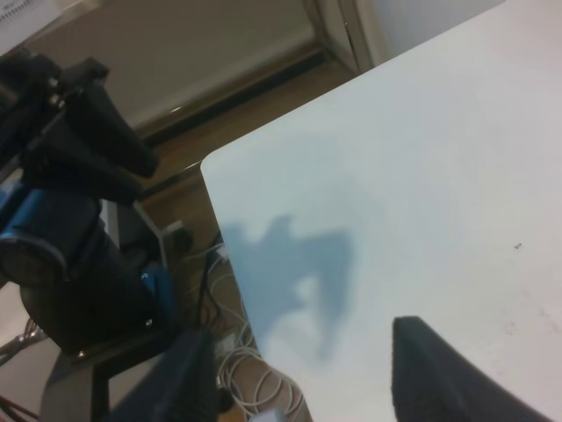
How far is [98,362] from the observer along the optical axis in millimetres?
101

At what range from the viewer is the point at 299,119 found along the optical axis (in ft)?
2.752

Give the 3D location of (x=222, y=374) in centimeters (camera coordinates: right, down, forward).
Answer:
(-21.2, 57.3, 189.5)

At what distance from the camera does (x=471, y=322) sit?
42.7cm

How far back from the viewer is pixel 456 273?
1.530 feet

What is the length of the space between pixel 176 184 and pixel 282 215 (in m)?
2.509

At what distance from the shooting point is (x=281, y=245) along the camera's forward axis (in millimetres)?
639

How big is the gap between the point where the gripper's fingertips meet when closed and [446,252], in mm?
396

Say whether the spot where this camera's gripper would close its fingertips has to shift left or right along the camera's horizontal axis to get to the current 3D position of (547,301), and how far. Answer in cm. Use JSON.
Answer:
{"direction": "right", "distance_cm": 19.9}

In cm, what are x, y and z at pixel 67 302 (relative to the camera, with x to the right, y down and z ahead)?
(-21.0, 8.9, 52.6)

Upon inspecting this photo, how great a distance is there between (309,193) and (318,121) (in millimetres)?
165

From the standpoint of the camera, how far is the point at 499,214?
1.620ft

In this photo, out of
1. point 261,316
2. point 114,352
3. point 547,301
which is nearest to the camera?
point 114,352

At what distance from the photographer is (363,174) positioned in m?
0.674

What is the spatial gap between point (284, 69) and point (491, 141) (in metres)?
2.740

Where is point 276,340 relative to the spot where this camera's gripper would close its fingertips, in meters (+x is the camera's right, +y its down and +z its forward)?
(-0.009, 0.099, 0.416)

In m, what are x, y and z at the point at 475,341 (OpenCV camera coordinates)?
(0.148, 0.100, 0.415)

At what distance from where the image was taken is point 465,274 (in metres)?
0.461

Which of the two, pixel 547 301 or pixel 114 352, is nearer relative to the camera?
pixel 114 352

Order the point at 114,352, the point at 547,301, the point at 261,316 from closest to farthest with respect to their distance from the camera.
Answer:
1. the point at 114,352
2. the point at 547,301
3. the point at 261,316

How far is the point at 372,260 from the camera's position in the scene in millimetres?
560

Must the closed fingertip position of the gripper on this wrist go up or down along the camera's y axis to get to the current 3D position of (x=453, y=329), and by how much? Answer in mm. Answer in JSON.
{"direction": "down", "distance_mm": 64}

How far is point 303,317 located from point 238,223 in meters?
0.204

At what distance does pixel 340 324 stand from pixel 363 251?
0.095 meters

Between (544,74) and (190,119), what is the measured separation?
272.9 cm

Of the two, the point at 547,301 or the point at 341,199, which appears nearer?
the point at 547,301
